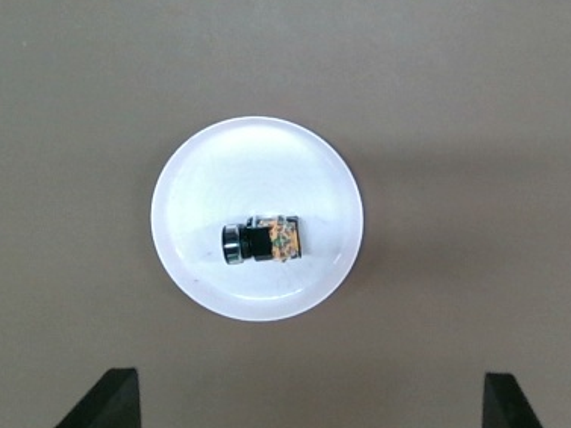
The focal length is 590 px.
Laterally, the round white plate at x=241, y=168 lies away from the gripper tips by 9 cm left.
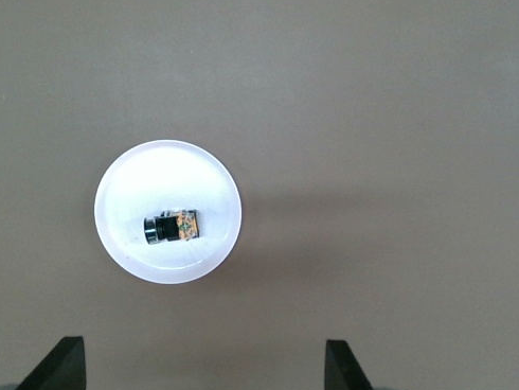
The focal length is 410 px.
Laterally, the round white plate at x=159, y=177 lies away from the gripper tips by 8 cm left.
